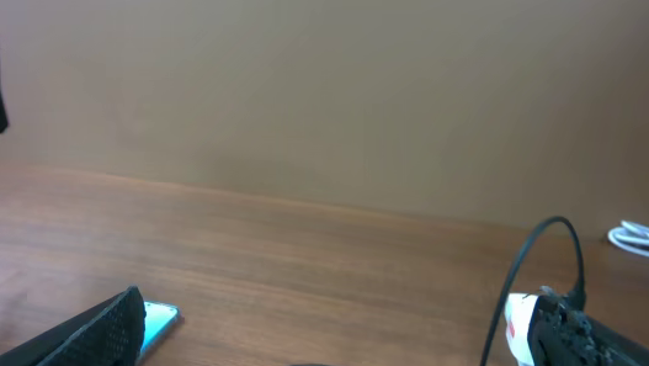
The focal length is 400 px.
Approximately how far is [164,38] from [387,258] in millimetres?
480

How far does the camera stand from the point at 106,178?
726mm

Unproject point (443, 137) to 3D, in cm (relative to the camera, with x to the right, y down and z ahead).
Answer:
(18.2, -6.9, 59.8)

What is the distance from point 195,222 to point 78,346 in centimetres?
53.5

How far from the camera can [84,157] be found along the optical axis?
29.28 inches

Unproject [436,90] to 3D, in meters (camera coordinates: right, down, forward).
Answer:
(0.165, -0.135, 0.575)

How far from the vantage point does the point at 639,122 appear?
1.752 feet

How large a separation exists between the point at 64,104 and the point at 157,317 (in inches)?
20.22

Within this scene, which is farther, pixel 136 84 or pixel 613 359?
pixel 136 84

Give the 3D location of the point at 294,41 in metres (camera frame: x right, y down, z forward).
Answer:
(-0.044, -0.212, 0.591)

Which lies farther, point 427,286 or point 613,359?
point 427,286

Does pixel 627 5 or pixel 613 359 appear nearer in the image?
pixel 613 359

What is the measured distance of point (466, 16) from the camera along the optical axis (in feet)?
1.74

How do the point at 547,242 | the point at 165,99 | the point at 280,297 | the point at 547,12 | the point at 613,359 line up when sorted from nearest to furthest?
the point at 613,359
the point at 280,297
the point at 547,12
the point at 547,242
the point at 165,99

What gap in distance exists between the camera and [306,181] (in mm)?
671

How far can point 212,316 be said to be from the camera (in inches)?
16.16

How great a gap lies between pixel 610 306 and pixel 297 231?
0.40 meters

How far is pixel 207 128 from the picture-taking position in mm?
673

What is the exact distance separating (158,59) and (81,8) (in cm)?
14.6

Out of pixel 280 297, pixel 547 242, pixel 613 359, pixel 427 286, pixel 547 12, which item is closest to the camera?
pixel 613 359

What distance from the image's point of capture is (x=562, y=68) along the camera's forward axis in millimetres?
529

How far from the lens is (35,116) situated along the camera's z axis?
734mm

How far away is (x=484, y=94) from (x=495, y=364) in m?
0.36
